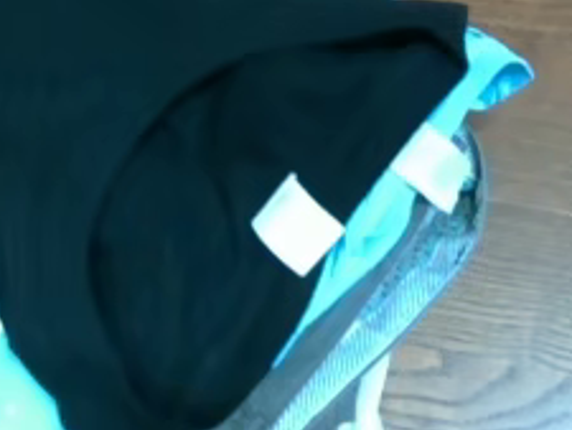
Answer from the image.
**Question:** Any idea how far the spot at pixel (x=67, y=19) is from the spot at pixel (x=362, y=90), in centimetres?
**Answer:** 12.9 centimetres.

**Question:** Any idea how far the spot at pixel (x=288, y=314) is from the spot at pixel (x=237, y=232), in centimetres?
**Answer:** 3.8 centimetres.

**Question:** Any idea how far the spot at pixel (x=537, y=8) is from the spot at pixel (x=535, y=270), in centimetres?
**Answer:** 17.5 centimetres.

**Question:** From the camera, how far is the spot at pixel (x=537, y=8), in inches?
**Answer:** 19.8 inches.

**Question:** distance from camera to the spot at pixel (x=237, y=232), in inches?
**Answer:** 13.2 inches.

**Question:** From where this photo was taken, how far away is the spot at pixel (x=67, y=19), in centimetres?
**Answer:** 36.1 centimetres.

